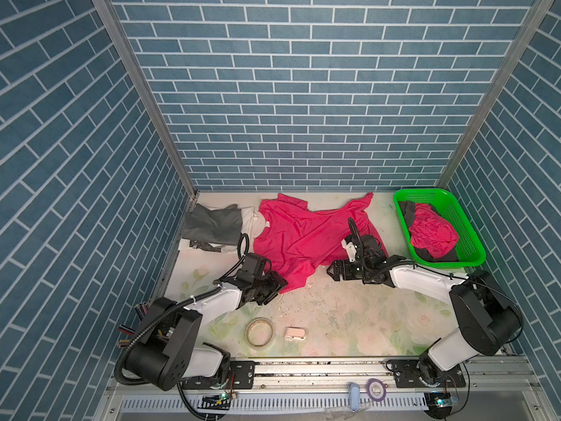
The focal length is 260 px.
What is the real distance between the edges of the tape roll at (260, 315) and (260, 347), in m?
0.091
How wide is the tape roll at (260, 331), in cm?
9.6
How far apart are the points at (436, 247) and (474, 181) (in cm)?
30.8
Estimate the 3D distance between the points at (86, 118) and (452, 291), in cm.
94.7
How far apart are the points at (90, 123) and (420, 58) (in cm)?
98.2
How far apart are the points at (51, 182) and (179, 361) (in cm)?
49.1
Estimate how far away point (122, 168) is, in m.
0.796
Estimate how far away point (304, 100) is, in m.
0.926
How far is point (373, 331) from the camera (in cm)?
84.1
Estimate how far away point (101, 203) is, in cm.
71.4
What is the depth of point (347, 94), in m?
0.913
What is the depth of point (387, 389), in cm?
72.9
